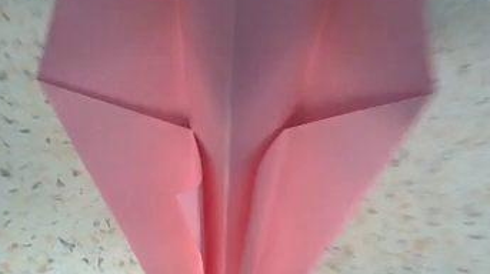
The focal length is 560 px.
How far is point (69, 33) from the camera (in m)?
0.172
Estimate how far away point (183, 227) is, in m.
0.187
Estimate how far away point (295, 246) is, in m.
0.181
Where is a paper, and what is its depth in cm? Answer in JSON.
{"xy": [236, 73], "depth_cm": 17.0}
